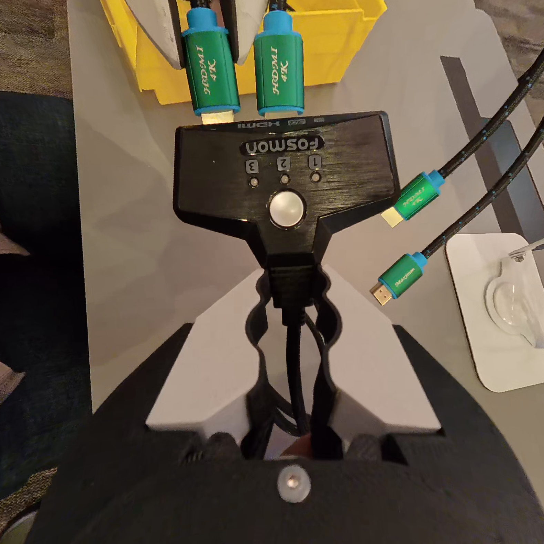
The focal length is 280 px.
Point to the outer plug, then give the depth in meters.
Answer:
(212, 71), 0.119 meters

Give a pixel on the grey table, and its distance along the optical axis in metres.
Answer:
(123, 213), 0.318 metres

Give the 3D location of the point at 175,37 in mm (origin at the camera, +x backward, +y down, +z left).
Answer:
(-115, -86, 34)

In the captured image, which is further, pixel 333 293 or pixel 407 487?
pixel 333 293

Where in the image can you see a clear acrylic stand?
(480,321)

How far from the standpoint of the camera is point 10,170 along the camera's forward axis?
33.1 cm

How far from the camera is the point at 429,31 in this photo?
0.533 meters

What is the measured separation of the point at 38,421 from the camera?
0.277 m

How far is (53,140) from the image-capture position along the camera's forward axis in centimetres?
35.6

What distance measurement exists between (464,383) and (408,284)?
28.8 cm

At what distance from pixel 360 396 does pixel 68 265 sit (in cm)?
39.0

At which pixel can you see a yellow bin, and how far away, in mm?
(337, 35), 354 mm

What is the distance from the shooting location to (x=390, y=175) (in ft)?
0.387

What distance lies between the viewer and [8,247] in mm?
304

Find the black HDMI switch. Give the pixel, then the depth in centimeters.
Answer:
[283,178], 12.1 centimeters

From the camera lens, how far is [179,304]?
0.979 feet

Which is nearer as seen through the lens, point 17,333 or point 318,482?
point 318,482

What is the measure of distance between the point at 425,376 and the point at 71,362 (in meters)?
0.341

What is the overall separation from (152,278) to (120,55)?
0.285m

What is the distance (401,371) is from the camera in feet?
0.235

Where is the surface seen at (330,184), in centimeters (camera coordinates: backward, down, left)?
(-11.9, -3.6, -2.6)
